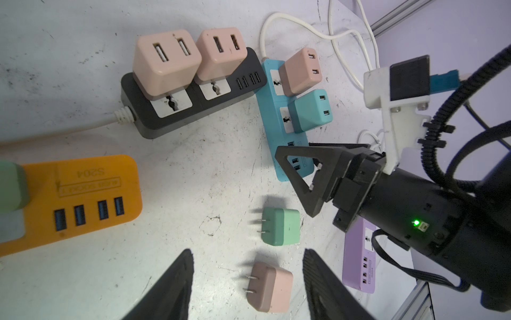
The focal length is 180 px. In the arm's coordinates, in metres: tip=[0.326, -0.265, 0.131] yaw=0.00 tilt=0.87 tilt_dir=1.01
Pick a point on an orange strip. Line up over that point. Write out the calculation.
Orange strip: pixel (82, 194)
Spot straight below the gripper: (190, 233)
Error right in the picture ≈ -0.084 m
Error up in the picture ≈ 0.034 m
Picture right, in the arm's axes = (cos(yaw), sin(yaw)) = (cos(0.00), sin(0.00)) = (1.000, 0.000)
Picture up, in the arm's axes = (-sin(yaw), cos(yaw)) = (0.000, 1.000)
Move = error right · picture right + error up · picture up = -0.084 · (1.000, 0.000) + 0.034 · (0.000, 1.000) = (-0.084, 0.034) m
Goal = tip + move = (0.326, -0.265) + (-0.084, 0.034) = (0.242, -0.231) m
Length of the move = √((-0.084)² + 0.034²) = 0.091 m
Lined up before the move (within 0.02 m)? 0.091 ≥ 0.02, so no
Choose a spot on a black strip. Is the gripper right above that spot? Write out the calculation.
Black strip: pixel (177, 122)
Spot straight below the gripper: (190, 233)
Error right in the picture ≈ -0.028 m
Error up in the picture ≈ 0.098 m
Picture right, in the arm's axes = (cos(yaw), sin(yaw)) = (cos(0.00), sin(0.00)) = (1.000, 0.000)
Picture up, in the arm's axes = (-sin(yaw), cos(yaw)) = (0.000, 1.000)
Move = error right · picture right + error up · picture up = -0.028 · (1.000, 0.000) + 0.098 · (0.000, 1.000) = (-0.028, 0.098) m
Goal = tip + move = (0.326, -0.265) + (-0.028, 0.098) = (0.298, -0.167) m
Length of the move = √((-0.028)² + 0.098²) = 0.102 m
Lined up (within 0.02 m)? 0.102 ≥ 0.02, so no
